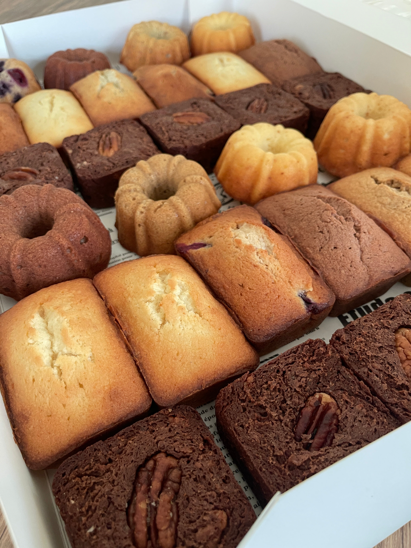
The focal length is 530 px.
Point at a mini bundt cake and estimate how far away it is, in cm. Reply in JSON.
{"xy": [161, 203], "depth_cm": 24.0}
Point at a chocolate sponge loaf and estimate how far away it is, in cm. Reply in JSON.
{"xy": [297, 418], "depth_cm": 18.4}
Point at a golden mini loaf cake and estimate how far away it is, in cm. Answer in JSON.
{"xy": [176, 329], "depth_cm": 19.9}
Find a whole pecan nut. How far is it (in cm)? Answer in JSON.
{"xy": [318, 421], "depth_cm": 18.3}
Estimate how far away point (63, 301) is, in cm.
20.5
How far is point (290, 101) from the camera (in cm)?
31.0
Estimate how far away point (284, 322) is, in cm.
21.0
